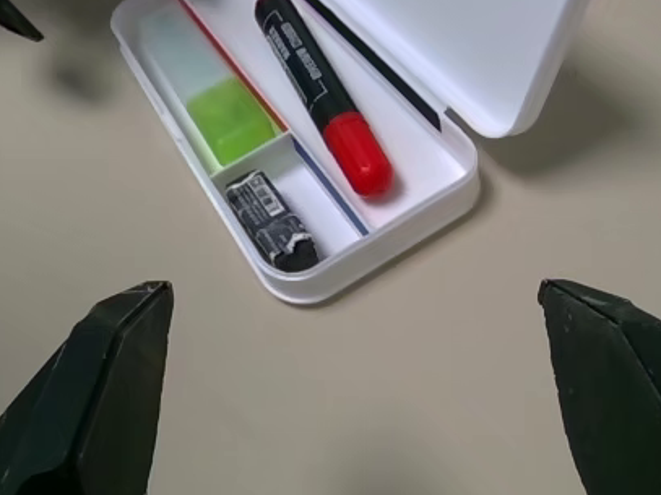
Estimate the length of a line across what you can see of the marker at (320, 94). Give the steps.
Real size ~ 1.6 cm
Endpoints: (306, 103), (341, 83)
Size in pixels = sqrt((341 - 306)**2 + (103 - 83)**2) = 40 px
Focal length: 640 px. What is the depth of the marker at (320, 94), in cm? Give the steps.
Depth = focal length * real size / size in pixels = 640 * 1.6 / 40 = 25.6 cm
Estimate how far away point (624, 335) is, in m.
0.093
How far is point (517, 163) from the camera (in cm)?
22.9
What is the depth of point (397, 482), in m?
0.180
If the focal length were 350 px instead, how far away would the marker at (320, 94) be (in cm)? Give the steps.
Depth = focal length * real size / size in pixels = 350 * 1.6 / 40 = 14.0 cm
